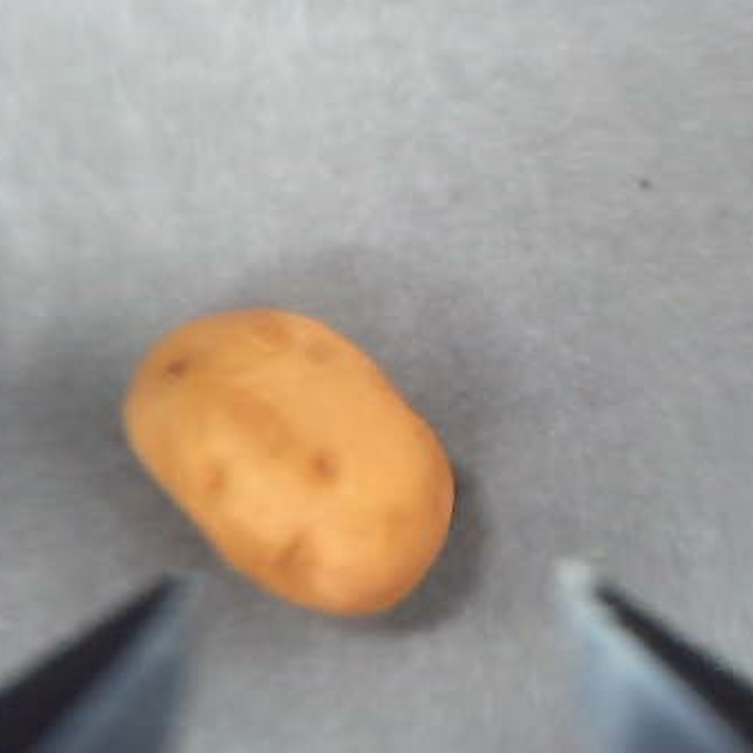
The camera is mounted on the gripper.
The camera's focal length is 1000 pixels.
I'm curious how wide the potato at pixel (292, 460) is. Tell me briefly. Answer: Roughly 2.3 in.
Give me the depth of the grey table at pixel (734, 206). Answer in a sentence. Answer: The grey table at pixel (734, 206) sits about 12.6 in away.
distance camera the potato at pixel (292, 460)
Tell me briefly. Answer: Around 8.9 in.
